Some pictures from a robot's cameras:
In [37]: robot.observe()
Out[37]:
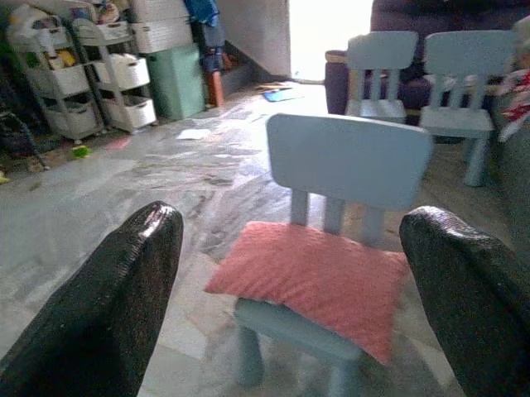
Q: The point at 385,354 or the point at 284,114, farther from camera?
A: the point at 284,114
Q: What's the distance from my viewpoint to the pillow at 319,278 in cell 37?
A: 685 mm
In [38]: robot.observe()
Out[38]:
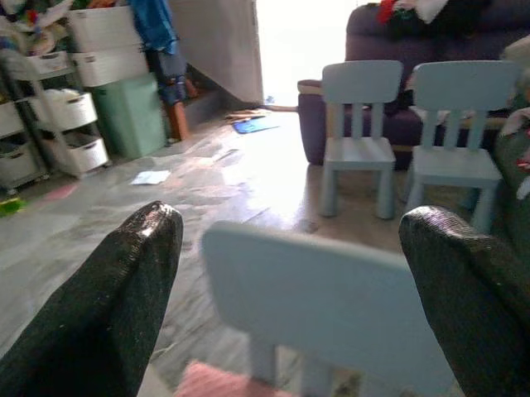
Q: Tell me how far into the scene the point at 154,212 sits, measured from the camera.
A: 89 mm
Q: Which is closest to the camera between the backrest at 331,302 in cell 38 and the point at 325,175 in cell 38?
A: the backrest at 331,302 in cell 38
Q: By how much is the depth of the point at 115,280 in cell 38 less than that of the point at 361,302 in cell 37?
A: 582 mm
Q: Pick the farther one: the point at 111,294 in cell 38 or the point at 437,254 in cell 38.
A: the point at 437,254 in cell 38
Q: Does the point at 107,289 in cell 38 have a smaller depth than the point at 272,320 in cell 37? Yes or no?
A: yes
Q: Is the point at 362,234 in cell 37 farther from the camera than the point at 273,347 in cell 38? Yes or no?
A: yes
